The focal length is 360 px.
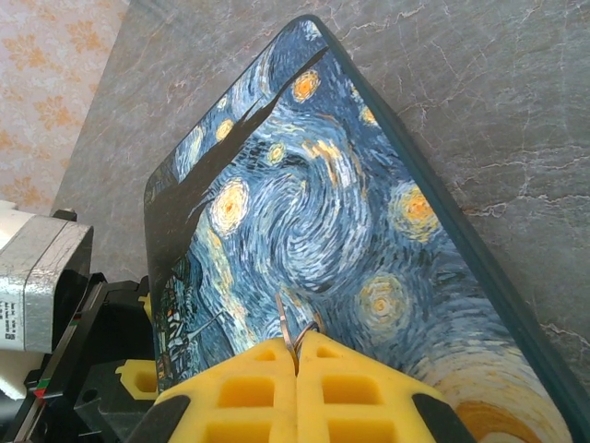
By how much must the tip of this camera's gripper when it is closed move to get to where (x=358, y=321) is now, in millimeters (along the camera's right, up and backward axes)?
(15, 8, -3)

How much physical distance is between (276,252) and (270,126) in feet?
0.162

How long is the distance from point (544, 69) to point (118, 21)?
28.15 inches

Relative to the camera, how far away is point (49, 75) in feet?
1.914

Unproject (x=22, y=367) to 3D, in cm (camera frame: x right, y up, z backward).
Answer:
(-12.5, -6.7, -16.1)

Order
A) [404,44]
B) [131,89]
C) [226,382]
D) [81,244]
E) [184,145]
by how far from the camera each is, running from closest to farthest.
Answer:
[226,382], [81,244], [184,145], [404,44], [131,89]

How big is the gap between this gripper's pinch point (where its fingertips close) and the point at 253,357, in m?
0.018

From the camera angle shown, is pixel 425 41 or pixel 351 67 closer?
pixel 351 67

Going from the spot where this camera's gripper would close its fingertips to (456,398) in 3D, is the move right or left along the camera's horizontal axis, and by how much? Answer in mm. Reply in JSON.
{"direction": "right", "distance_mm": 34}

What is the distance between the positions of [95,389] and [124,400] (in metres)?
0.016

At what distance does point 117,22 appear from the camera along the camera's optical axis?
643 mm

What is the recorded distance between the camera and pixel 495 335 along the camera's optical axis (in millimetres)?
76

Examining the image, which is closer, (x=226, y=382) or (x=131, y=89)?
(x=226, y=382)

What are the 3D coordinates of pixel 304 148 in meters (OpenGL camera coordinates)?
(0.002, 0.024, -0.124)

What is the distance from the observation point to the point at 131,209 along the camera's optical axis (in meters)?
0.376

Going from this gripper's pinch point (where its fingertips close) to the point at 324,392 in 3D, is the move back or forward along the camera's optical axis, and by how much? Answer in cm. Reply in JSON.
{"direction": "back", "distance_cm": 2.5}

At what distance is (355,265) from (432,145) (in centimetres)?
10.5

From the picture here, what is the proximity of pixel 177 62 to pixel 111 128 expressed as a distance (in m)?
0.152

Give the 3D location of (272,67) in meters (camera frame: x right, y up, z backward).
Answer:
(-0.011, 0.061, -0.147)

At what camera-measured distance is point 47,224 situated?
147 millimetres

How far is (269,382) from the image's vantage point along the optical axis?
0.234 feet

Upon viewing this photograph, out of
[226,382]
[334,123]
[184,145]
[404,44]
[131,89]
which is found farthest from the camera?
[131,89]

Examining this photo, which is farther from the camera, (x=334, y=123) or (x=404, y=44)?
(x=404, y=44)

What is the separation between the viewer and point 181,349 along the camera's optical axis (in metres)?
0.138

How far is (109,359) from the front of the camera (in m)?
0.182

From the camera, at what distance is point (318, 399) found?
0.064 metres

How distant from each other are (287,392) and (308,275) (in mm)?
47
